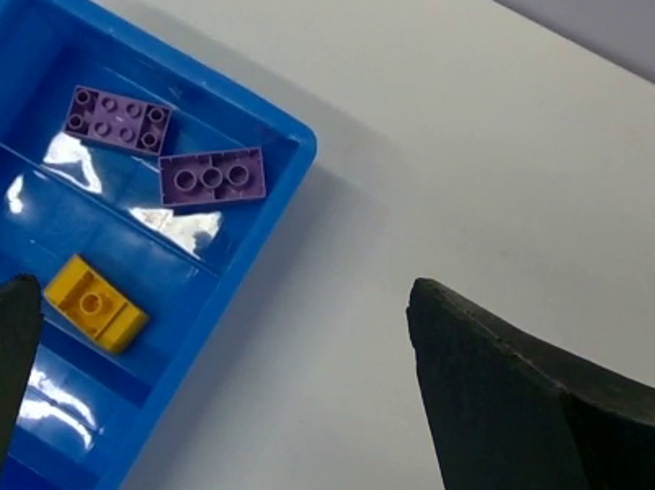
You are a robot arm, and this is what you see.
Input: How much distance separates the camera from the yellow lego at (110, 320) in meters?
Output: 0.383 metres
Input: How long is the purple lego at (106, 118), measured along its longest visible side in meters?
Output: 0.061 metres
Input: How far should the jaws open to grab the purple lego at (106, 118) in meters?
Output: 0.031 metres
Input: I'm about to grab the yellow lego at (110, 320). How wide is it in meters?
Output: 0.032 metres
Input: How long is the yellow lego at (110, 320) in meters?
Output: 0.059 metres
